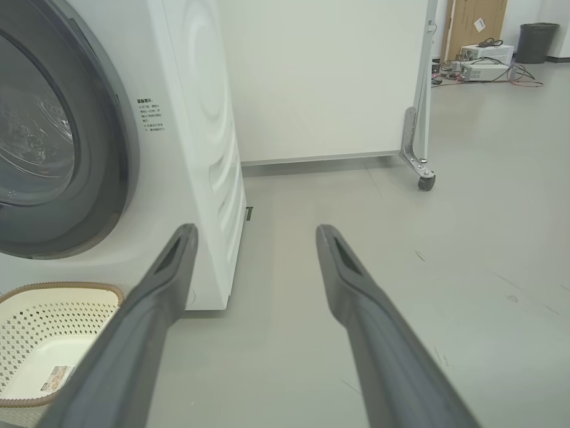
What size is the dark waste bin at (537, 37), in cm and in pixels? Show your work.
Actual size ~ 26.2 cm
Edges: (534, 63), (540, 23)
Apparent size = sqrt((540 - 534)**2 + (63 - 23)**2) = 40 px
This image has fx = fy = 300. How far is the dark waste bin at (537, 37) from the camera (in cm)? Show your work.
Depth = focal length * actual size / apparent size = 300 * 26.2 / 40 = 196.5 cm
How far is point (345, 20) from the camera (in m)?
0.87
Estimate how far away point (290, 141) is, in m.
1.10
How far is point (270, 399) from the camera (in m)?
0.52
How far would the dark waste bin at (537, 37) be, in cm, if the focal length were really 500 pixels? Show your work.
Depth = focal length * actual size / apparent size = 500 * 26.2 / 40 = 327.5 cm
